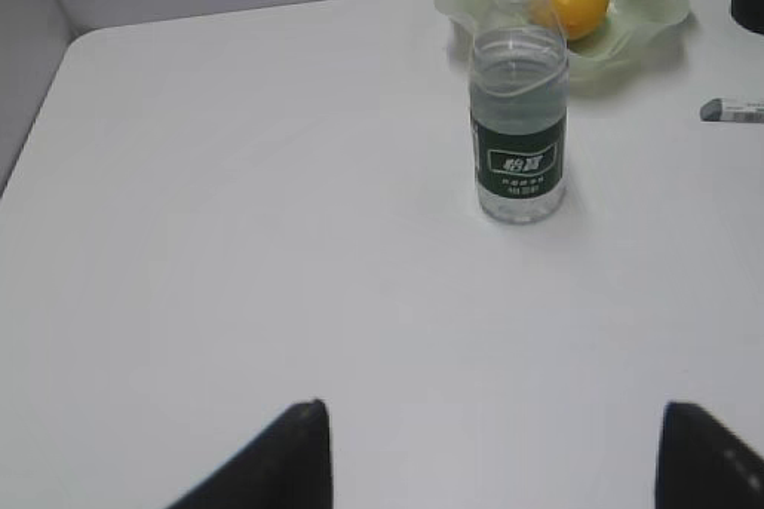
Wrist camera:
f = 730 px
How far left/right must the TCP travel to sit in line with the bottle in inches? right 0.8
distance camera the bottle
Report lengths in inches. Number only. 16.5
